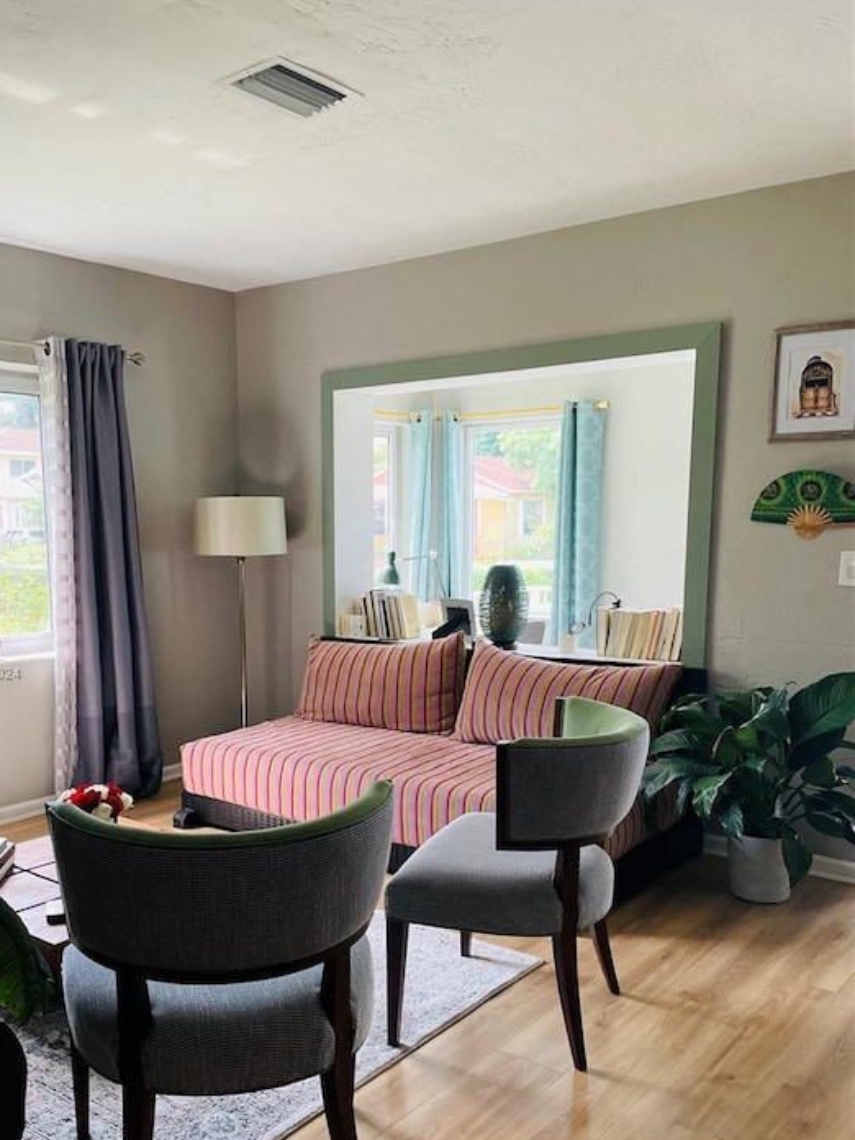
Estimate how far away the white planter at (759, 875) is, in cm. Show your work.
Endpoints: (759, 838), (759, 905)
Actual size ≈ 24.0 cm
Apparent size = 905 − 838 = 67 px
Focal length ≈ 1020 px
Depth = focal length × actual size ÷ apparent size = 1020 × 24.0 ÷ 67 = 365.4 cm
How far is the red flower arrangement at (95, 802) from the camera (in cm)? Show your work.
Endpoints: (61, 794), (132, 807)
Actual size ≈ 21.7 cm
Apparent size = √((132 − 61)² + (807 − 794)²) = 72 px
Depth = focal length × actual size ÷ apparent size = 1020 × 21.7 ÷ 72 = 307.4 cm
